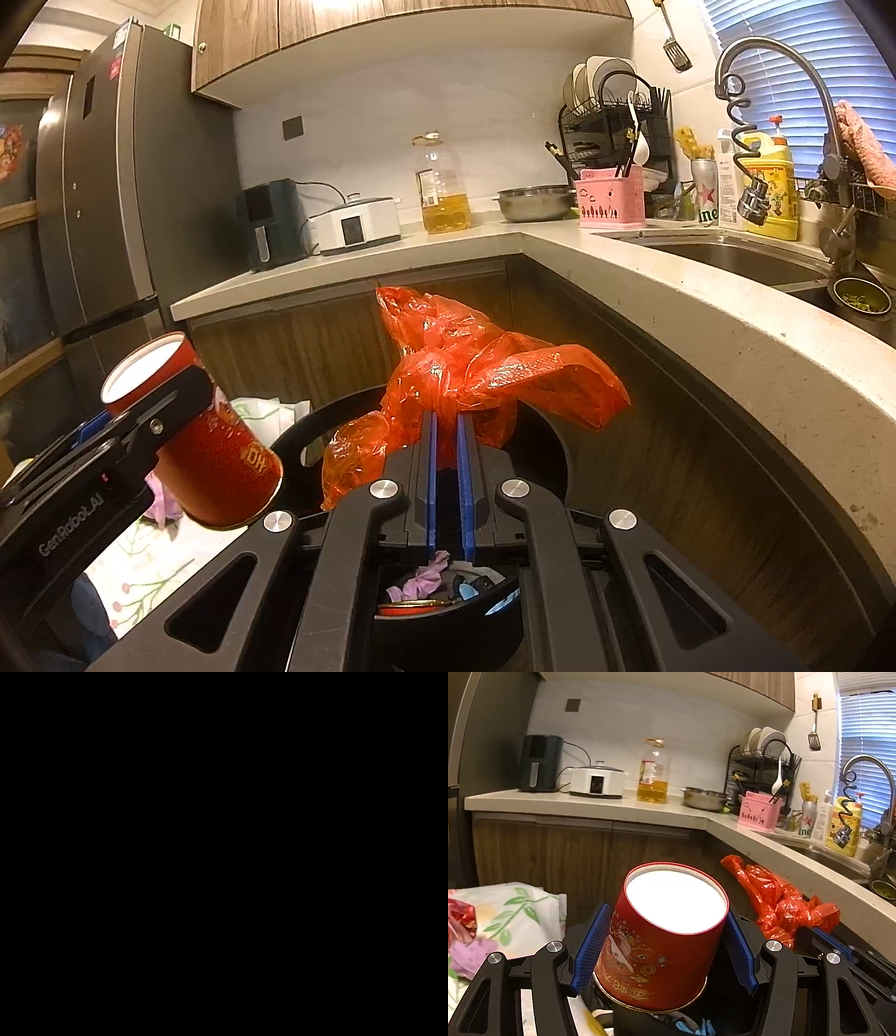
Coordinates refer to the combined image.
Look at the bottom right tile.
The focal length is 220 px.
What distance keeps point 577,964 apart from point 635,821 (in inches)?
27.89

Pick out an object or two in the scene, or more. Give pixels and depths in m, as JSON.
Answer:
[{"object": "steel bowl", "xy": [704, 799], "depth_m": 1.135}, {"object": "pink caddy", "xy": [757, 814], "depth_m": 0.775}, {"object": "oil bottle", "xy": [653, 772], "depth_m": 1.038}]

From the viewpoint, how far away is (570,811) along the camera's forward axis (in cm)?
68.7

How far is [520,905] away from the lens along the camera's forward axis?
349mm

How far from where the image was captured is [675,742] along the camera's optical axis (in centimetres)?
122.7

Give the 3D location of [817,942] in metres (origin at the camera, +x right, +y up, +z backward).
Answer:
(0.115, -0.070, -0.133)

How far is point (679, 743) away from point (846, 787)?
3.356ft

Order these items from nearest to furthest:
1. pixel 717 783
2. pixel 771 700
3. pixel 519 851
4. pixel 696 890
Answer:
pixel 696 890
pixel 519 851
pixel 771 700
pixel 717 783

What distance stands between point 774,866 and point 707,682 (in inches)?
42.68

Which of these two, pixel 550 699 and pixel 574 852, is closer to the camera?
pixel 574 852

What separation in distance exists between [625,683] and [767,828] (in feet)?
3.900

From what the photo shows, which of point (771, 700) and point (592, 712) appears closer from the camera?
point (771, 700)

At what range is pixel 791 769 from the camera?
1.013 metres

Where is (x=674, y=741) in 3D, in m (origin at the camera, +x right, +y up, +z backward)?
(0.019, 0.698, -1.225)

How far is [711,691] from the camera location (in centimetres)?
102.4

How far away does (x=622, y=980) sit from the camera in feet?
0.336

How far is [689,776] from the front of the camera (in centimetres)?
131.7

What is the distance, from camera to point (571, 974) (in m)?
0.063
